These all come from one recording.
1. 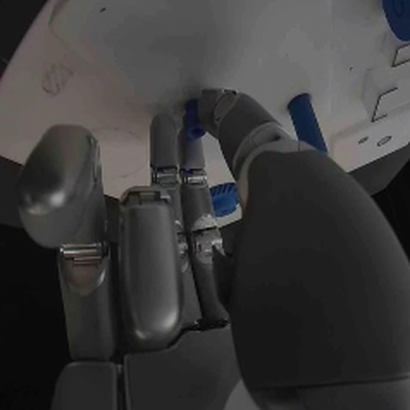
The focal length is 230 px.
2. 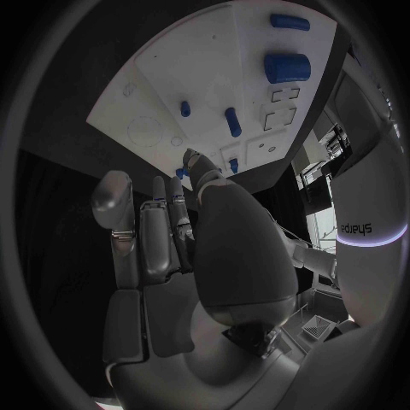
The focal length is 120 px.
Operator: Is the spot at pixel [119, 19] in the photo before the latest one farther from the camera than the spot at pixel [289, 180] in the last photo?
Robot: no
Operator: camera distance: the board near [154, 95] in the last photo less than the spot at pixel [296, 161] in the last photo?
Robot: yes
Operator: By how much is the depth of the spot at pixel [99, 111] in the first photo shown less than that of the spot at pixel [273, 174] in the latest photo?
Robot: 37.0 cm
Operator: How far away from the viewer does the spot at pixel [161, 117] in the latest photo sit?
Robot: 15.0 cm
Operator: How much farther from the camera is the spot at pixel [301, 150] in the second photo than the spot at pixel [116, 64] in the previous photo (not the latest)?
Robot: 97.3 cm
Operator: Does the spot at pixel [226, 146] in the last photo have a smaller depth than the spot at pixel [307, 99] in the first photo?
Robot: no
